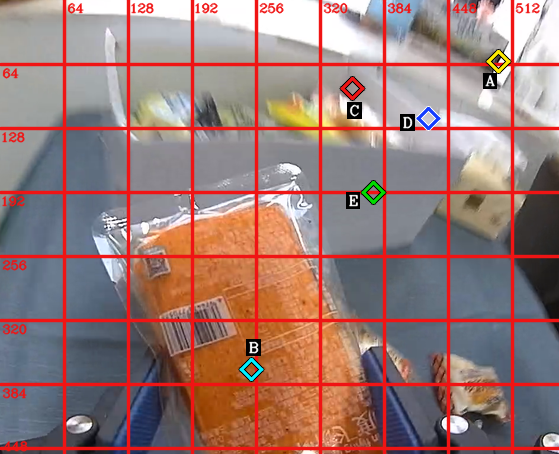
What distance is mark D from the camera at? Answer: About 13.2 inches.
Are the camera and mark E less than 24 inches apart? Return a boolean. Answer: True
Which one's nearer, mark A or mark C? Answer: Mark C.
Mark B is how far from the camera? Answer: About 3.8 inches.
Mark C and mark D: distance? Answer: About 4.9 inches.
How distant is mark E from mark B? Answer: About 8.9 inches.
